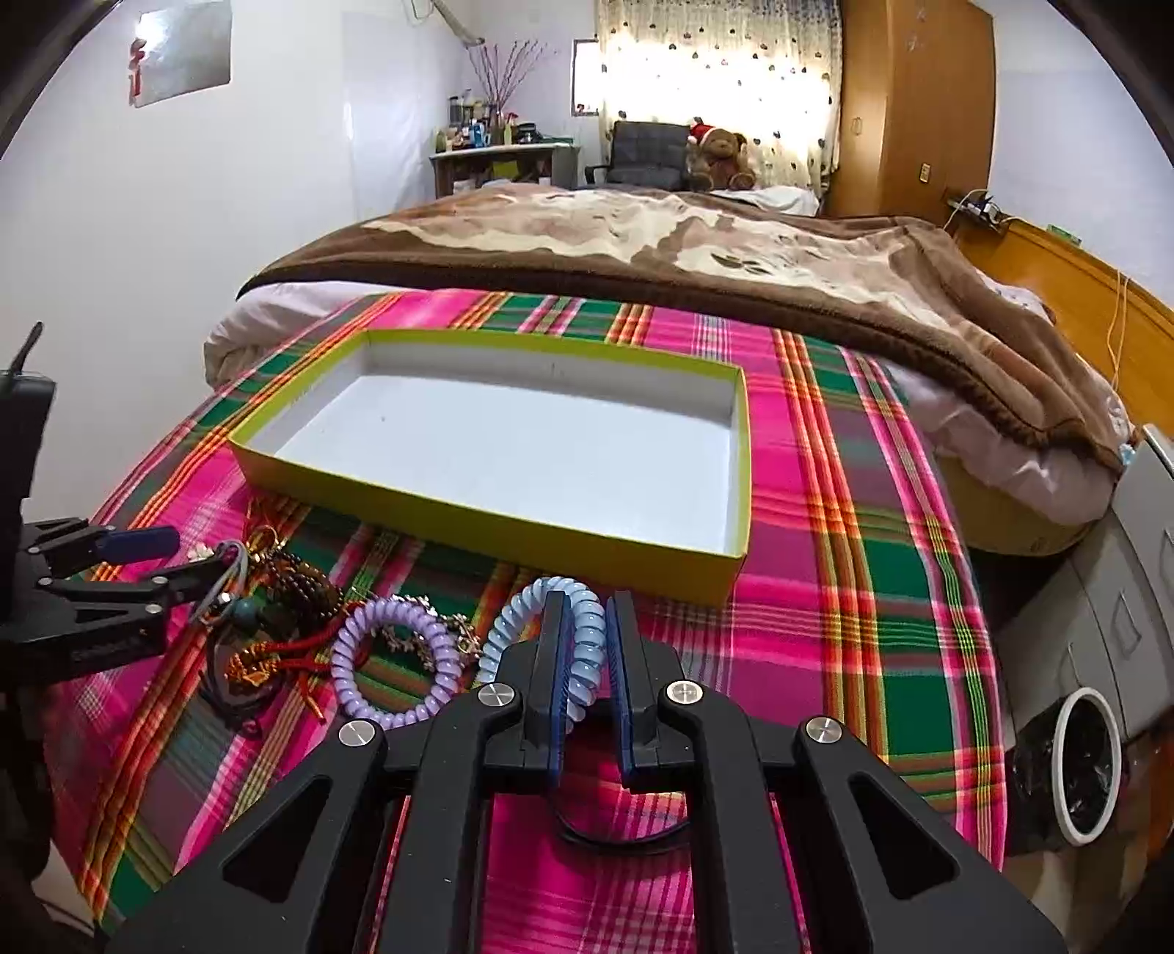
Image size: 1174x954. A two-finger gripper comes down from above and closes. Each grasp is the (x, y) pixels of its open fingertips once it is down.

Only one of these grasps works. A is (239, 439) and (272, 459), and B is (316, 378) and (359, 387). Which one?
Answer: B

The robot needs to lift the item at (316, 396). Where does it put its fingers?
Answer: [[712, 467], [758, 477]]

